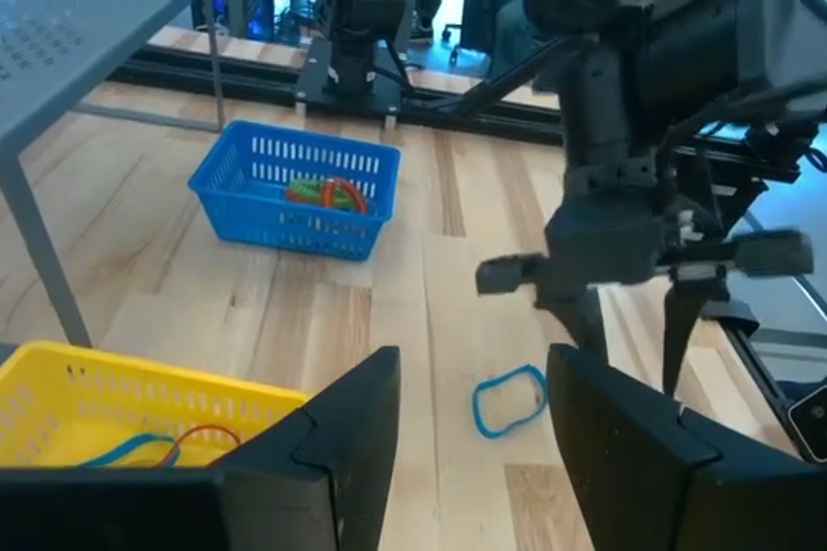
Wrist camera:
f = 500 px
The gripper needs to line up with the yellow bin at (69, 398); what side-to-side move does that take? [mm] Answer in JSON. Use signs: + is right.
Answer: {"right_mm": -209}
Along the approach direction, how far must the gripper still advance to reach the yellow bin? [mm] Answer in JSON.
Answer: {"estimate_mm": 131}
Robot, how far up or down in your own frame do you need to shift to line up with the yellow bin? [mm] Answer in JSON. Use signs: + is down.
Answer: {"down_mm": 96}
